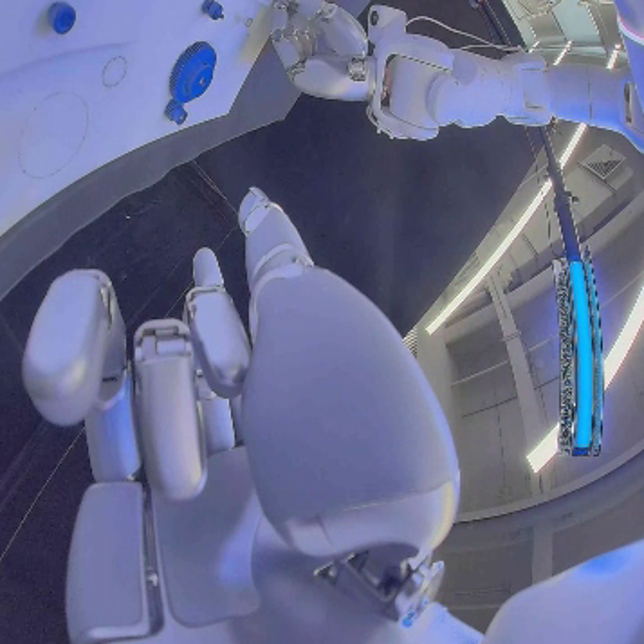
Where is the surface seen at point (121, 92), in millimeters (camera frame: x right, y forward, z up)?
(-165, 123, 158)

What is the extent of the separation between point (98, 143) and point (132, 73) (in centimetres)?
6.3

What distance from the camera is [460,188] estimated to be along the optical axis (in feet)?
2.943

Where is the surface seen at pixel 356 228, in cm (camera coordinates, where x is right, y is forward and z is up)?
(14.9, 99.1, 31.0)

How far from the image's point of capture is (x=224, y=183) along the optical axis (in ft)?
2.835

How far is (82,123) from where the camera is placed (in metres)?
0.104

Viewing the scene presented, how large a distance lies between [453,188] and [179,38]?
1.048 m

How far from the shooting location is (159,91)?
164 millimetres

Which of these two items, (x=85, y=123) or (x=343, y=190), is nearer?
(x=85, y=123)

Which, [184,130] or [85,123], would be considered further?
[184,130]

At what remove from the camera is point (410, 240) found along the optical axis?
102.4 cm

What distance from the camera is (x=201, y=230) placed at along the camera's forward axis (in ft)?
2.718

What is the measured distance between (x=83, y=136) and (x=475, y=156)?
3.823 ft

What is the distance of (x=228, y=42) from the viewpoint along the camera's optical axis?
0.647ft

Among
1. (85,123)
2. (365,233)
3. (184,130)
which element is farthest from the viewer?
(365,233)

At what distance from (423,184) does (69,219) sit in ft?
3.478

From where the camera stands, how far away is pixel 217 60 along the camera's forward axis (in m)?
0.208

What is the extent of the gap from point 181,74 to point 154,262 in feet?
2.199

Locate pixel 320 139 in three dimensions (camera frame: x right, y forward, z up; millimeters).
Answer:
(10, 786, 523)

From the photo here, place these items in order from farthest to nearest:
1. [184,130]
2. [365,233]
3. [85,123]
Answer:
[365,233] → [184,130] → [85,123]

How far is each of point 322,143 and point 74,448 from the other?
111.6 centimetres

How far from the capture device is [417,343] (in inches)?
79.98

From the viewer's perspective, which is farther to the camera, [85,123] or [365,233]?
[365,233]
